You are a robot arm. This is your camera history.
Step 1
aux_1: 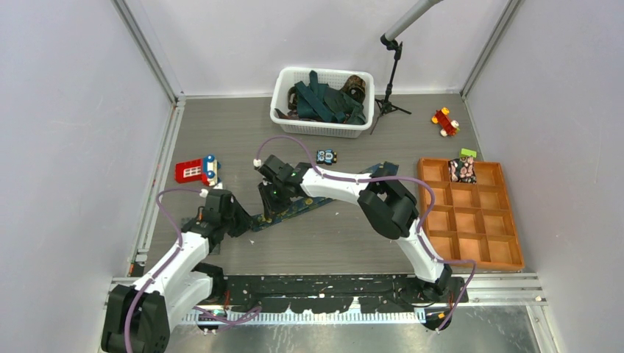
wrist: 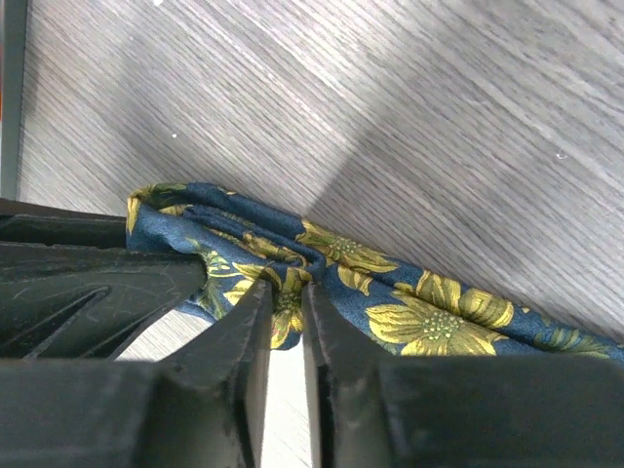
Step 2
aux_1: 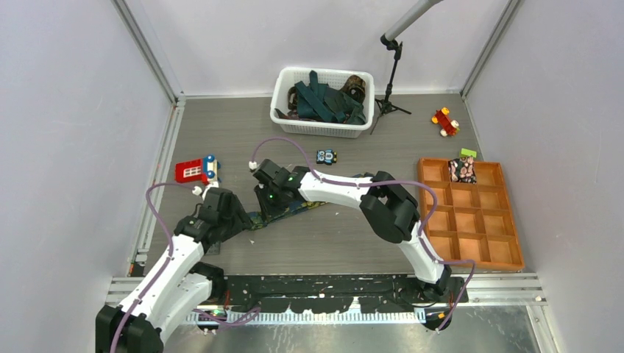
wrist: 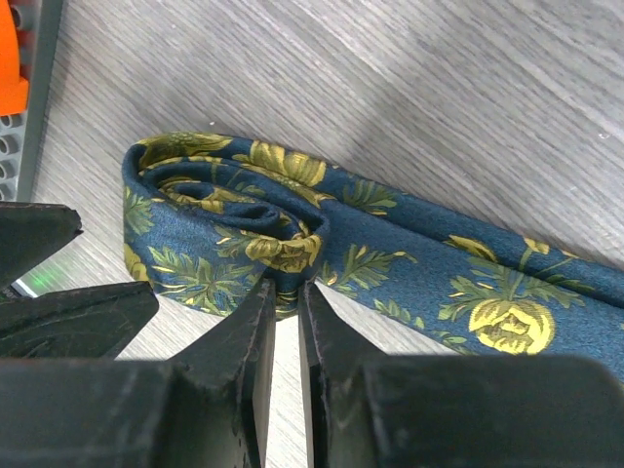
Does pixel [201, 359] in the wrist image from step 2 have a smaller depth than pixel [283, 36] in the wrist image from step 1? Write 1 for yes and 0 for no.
1

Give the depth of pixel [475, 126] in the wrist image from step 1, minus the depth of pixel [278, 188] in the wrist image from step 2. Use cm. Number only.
-3.5

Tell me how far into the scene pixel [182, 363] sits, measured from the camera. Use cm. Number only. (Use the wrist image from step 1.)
7.6

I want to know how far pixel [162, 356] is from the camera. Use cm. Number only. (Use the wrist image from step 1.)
23.2

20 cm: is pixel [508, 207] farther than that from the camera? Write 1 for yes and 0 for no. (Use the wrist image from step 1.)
0

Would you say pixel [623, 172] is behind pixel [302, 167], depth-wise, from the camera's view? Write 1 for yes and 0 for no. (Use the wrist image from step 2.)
0

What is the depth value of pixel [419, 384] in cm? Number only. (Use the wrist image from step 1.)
3.3

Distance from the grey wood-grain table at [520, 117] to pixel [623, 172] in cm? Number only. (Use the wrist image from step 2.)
3.2

